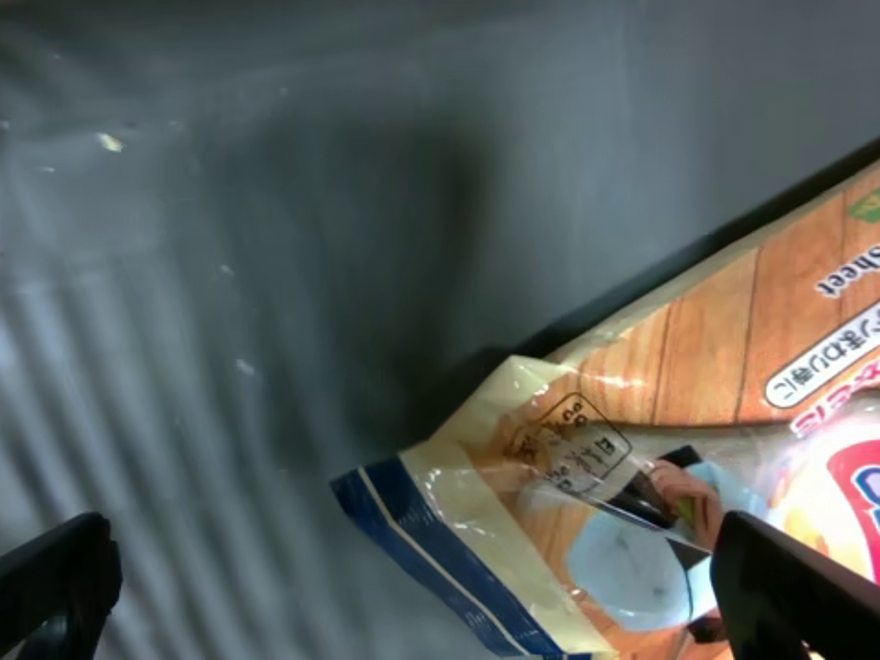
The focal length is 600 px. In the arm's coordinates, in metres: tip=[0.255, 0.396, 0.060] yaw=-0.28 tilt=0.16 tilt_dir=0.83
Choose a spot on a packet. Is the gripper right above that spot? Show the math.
Packet: at (851, 464)
Where the gripper would land: (397, 415)
Offset right in the picture ~ 0.088 m
Offset up in the picture ~ 0.002 m
Picture right, in the arm's axes = (cos(yaw), sin(yaw)) = (cos(-0.28), sin(-0.28)) = (0.961, -0.276)
Picture up, in the arm's axes = (-sin(yaw), cos(yaw)) = (0.276, 0.961)
Move = offset right * picture right + offset up * picture up = 0.088 * (0.961, -0.276) + 0.002 * (0.276, 0.961) = (0.085, -0.022) m
New position = tip + move = (0.255, 0.396) + (0.085, -0.022) = (0.340, 0.374) m
Length of the move = sqrt(0.085**2 + (-0.022)**2) = 0.088 m
Lined up (within 0.02 m)? 0.088 >= 0.02, so no
